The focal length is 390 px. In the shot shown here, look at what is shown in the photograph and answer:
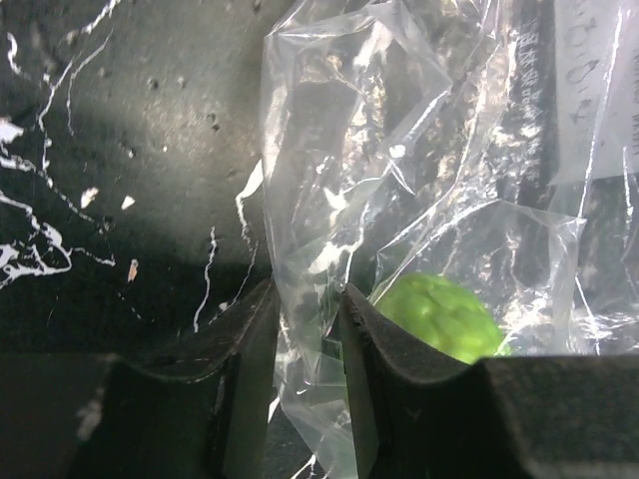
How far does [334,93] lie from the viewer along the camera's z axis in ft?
0.52

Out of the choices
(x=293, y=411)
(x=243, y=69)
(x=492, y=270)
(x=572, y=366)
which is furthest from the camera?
(x=492, y=270)

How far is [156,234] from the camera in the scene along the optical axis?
0.14m

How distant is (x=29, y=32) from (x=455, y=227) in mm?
189

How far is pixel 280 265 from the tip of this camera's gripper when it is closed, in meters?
0.02

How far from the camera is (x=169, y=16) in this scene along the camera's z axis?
0.13 m

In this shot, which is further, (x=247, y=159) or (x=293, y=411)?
(x=293, y=411)

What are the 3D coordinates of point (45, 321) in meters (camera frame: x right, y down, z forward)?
(-0.088, 0.026, 0.127)

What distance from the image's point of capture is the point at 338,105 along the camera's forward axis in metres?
0.16

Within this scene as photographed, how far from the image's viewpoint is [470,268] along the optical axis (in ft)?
0.71

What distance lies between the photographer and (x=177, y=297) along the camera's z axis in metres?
0.15

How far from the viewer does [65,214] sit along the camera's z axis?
4.88 inches

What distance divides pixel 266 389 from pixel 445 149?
141 mm

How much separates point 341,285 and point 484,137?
0.353 feet

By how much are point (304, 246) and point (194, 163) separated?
0.06 m

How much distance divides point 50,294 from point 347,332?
3.85 inches

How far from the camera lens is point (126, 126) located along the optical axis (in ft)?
0.42

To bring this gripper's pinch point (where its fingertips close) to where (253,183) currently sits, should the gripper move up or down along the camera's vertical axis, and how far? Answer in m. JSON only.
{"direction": "up", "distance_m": 0.042}

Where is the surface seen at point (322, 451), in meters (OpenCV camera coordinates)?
(0.005, 0.103, 0.192)

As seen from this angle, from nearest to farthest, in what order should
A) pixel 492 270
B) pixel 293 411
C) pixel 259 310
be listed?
1. pixel 259 310
2. pixel 293 411
3. pixel 492 270

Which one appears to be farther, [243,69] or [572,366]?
[243,69]

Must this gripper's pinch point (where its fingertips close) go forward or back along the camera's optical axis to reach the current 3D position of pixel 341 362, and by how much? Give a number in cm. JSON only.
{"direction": "forward", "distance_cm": 3.6}

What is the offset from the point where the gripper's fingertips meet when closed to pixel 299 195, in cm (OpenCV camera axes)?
(-0.4, -3.8, 1.2)

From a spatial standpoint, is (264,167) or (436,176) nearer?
(264,167)

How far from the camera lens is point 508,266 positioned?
22.9 cm

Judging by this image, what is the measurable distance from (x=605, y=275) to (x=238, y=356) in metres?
0.31

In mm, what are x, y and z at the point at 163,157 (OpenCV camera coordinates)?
(-51, -29, 134)
